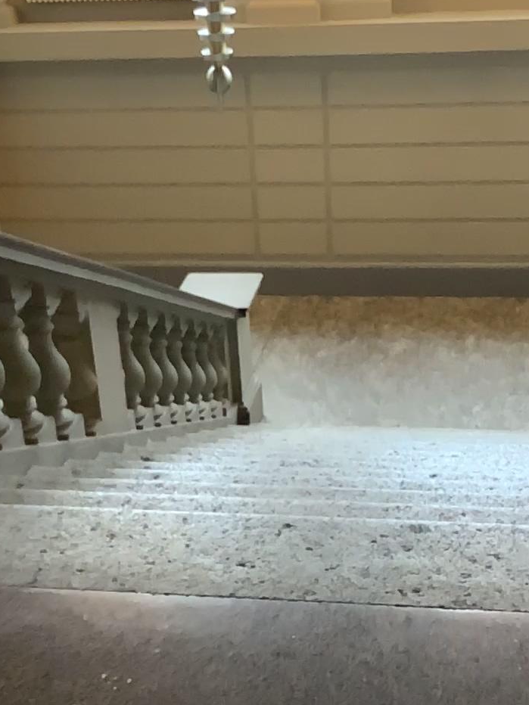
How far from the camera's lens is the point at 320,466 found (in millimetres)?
3484

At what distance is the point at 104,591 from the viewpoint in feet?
8.39

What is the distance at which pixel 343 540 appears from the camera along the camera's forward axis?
277cm

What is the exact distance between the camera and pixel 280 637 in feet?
7.81

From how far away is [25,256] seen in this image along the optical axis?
12.7ft

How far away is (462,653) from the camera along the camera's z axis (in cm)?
230
